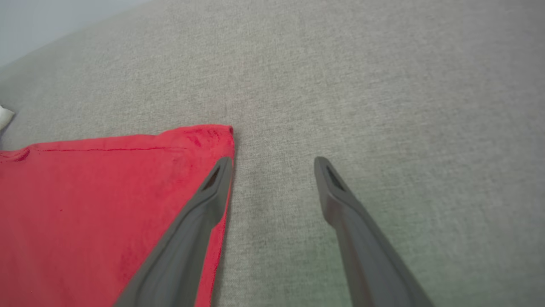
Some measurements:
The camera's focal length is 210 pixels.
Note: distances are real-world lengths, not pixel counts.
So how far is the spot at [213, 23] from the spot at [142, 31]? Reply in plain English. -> The distance of the spot at [213, 23] from the spot at [142, 31] is about 9.9 cm.
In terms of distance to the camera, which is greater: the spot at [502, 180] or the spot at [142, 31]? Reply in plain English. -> Between the spot at [502, 180] and the spot at [142, 31], the more distant from the lens is the spot at [142, 31].
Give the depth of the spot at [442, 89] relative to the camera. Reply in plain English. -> The depth at the spot at [442, 89] is 12.7 cm.
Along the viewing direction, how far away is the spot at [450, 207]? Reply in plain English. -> The distance between the camera and the spot at [450, 207] comes out to 10.3 cm.
